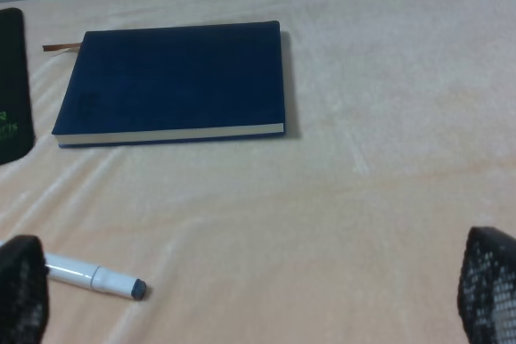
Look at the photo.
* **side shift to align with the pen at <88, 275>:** Left 3.9 in.
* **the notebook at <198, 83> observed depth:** 20.5 in.
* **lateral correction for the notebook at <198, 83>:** Left.
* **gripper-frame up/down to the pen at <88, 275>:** Down 6.8 in.
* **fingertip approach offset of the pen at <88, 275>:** 8.9 in.
